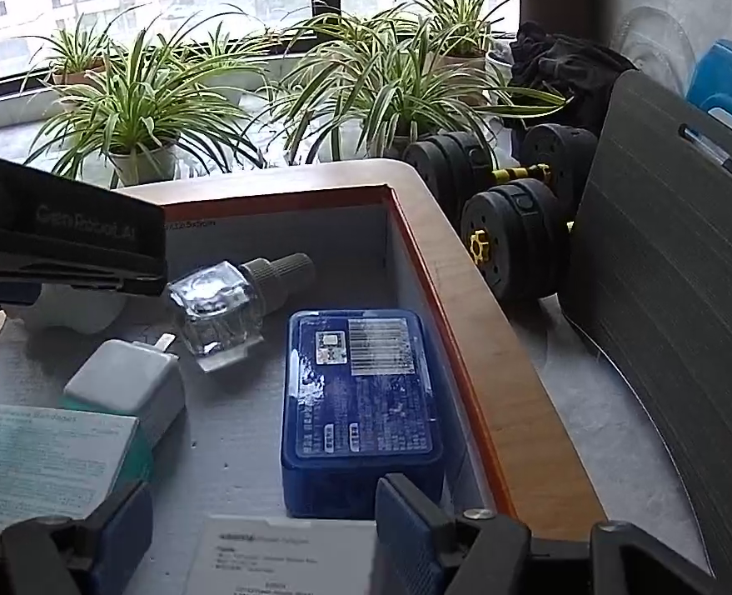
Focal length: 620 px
| real distance the spot at pixel column 171, row 462 to the spot at pixel column 96, row 247 | 135mm |
| the spot at pixel column 324, row 399 to the spot at pixel column 232, row 441 straight line | 50mm |
| range offset the spot at pixel column 598, row 451 behind the spot at pixel column 232, row 441 | 469mm |
| which farther the spot at pixel column 171, row 462 vs the spot at pixel column 96, row 247 | The spot at pixel column 171, row 462 |
| the spot at pixel column 419, row 513 depth from viewpoint | 107mm |
